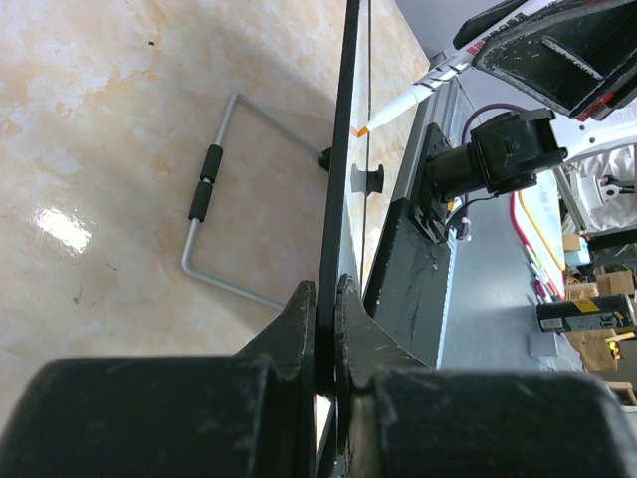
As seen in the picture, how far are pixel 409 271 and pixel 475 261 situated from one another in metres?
0.206

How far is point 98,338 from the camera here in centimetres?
19.6

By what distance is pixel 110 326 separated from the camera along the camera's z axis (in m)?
0.202

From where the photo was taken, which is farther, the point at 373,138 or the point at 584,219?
the point at 584,219

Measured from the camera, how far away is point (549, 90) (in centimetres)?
21.4

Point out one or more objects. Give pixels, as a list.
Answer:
- wire stand (200, 199)

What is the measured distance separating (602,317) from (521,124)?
444 millimetres

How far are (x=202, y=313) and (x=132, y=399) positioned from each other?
8.52 inches

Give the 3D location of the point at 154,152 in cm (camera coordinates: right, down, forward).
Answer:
(-10.6, -5.4, 24.2)

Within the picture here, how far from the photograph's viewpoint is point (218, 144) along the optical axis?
279 millimetres

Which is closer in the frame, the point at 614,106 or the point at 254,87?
the point at 614,106

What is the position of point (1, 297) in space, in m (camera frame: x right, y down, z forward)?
(-0.143, 0.026, 0.171)

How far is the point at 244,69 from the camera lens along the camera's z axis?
317mm

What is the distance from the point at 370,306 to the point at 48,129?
0.286 meters

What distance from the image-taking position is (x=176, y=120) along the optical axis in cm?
25.9

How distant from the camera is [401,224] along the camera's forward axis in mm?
450

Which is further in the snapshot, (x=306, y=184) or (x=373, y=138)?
(x=373, y=138)

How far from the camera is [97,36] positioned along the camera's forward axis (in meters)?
0.231
